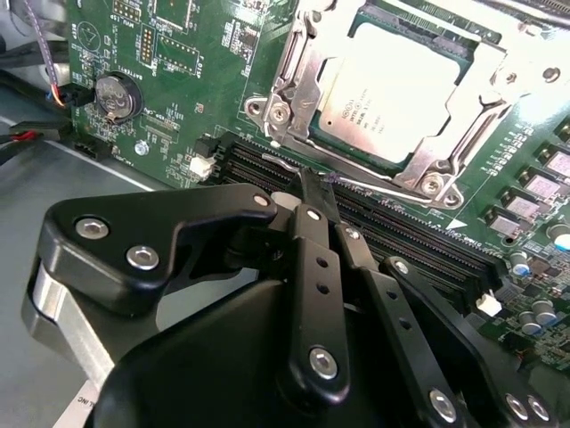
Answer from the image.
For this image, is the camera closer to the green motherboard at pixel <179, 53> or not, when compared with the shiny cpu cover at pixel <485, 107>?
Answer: no
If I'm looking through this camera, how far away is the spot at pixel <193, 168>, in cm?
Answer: The spot at pixel <193, 168> appears at a camera distance of 15.9 centimeters.
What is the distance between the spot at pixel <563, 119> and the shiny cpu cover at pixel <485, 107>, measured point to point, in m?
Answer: Straight-line distance, the spot at pixel <563, 119> to the shiny cpu cover at pixel <485, 107>: 0.028 meters.
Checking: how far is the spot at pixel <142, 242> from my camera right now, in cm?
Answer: The estimated depth of the spot at pixel <142, 242> from the camera is 7.6 centimeters.
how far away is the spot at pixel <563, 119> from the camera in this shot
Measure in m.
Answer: From the lens, the spot at pixel <563, 119> is about 0.123 meters away.
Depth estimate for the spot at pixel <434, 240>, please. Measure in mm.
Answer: The camera sees the spot at pixel <434, 240> at a depth of 161 millimeters.
